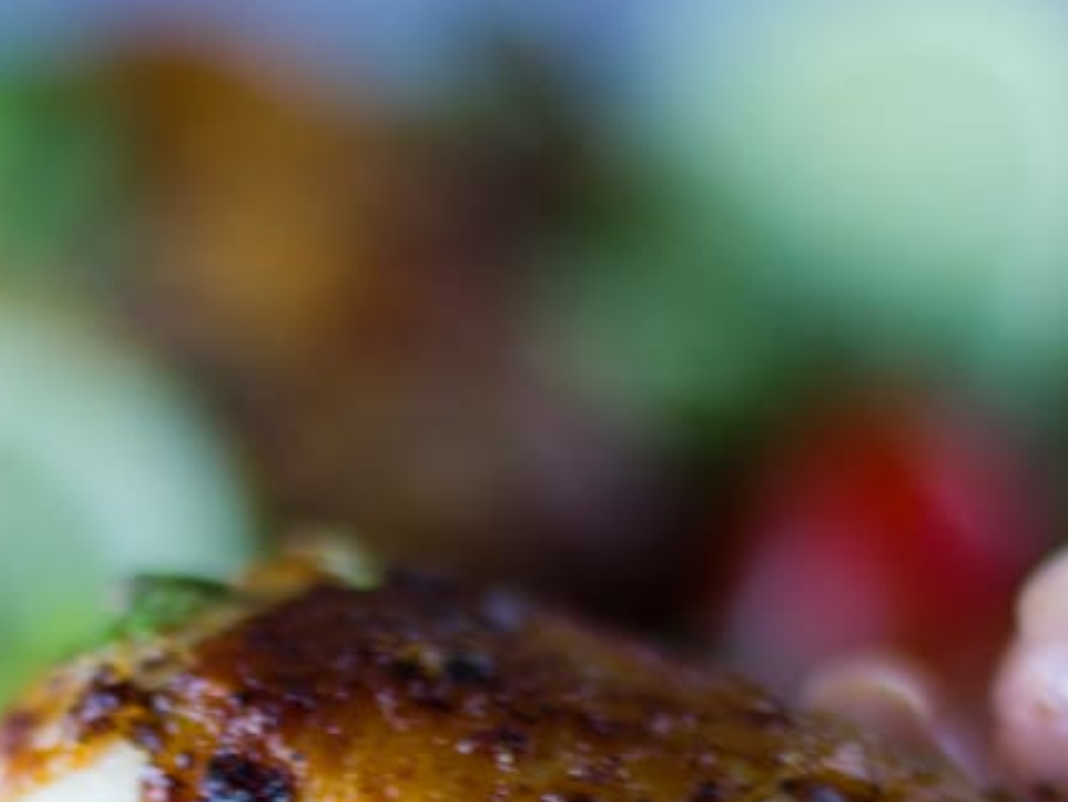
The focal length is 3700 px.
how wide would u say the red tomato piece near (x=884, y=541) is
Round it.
1 inch
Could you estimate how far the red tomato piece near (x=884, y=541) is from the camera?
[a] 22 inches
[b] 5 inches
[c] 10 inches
c
